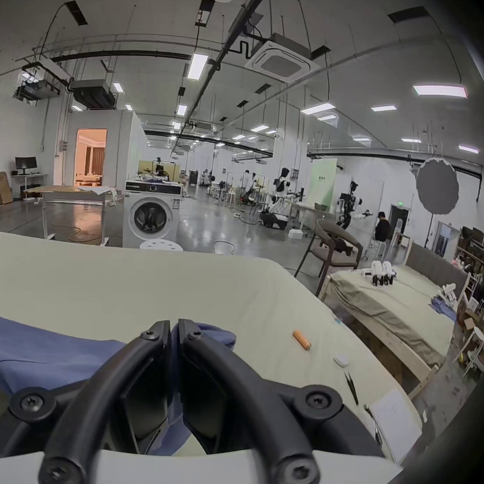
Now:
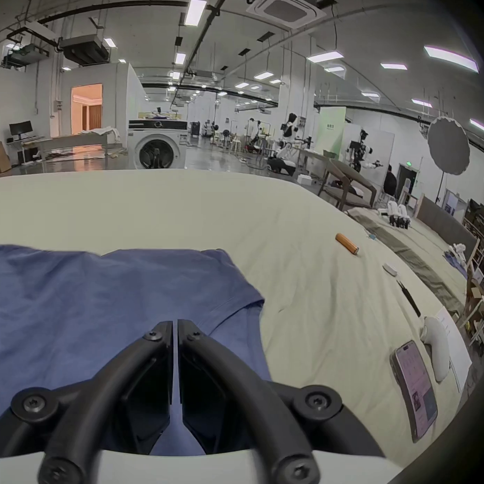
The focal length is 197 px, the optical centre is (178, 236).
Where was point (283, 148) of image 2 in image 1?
[276, 202]
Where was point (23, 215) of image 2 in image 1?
[27, 298]
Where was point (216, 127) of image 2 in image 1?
[213, 178]
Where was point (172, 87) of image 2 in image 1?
[174, 136]
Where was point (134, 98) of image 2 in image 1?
[136, 145]
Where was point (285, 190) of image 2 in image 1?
[261, 273]
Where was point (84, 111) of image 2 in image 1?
[88, 152]
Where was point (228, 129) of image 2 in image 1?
[224, 180]
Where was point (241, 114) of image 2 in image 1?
[238, 165]
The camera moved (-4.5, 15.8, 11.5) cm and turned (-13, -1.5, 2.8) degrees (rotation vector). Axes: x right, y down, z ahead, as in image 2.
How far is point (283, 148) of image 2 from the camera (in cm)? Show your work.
Same point in image 1: (276, 202)
Lens distortion: too large to triangulate
Estimated depth ≈ 406.6 cm
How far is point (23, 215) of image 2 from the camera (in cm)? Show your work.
Same point in image 1: (27, 298)
Lens distortion: too large to triangulate
Estimated depth ≈ 41.8 cm
